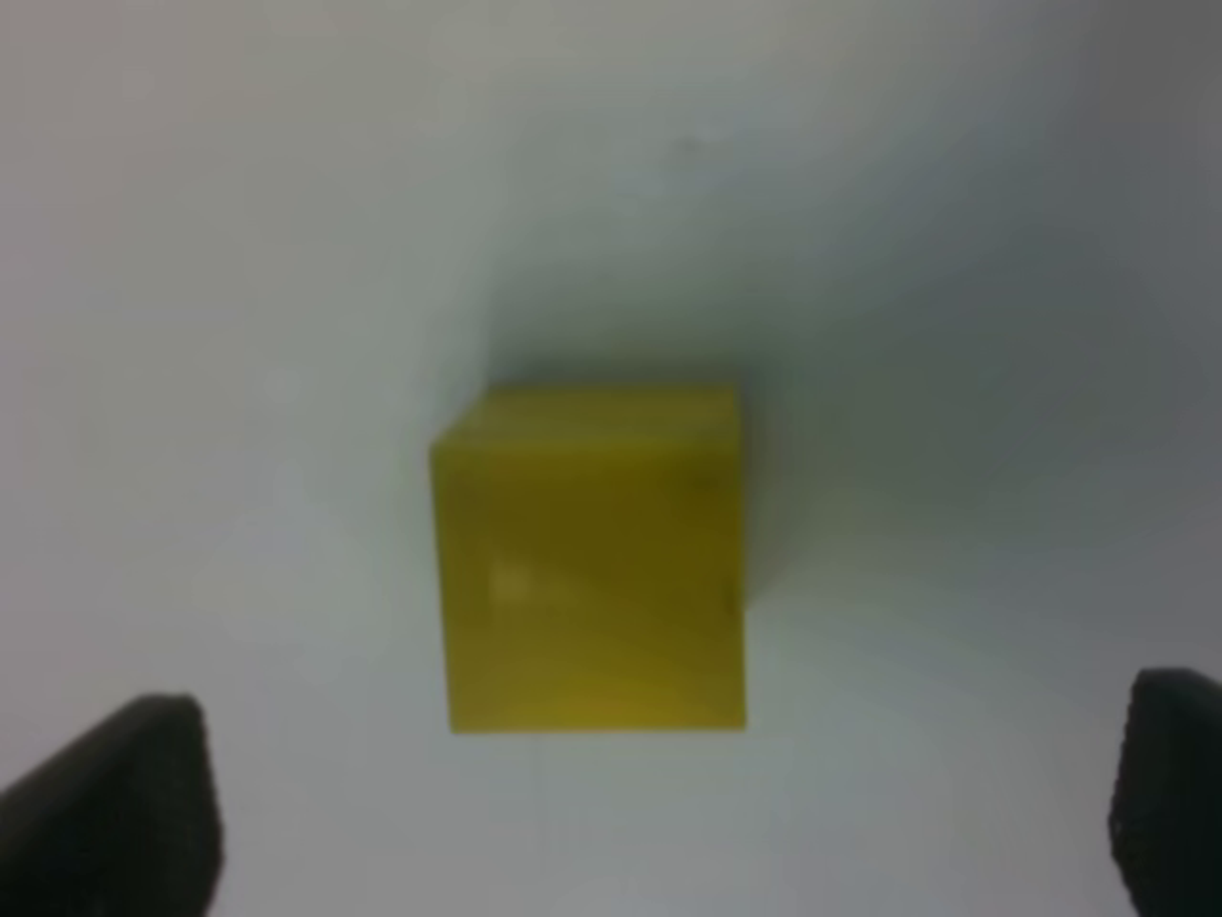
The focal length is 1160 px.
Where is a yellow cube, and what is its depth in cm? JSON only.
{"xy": [594, 562], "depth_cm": 14.3}
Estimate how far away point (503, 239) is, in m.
0.17
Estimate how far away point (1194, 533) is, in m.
0.17
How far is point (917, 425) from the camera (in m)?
0.17
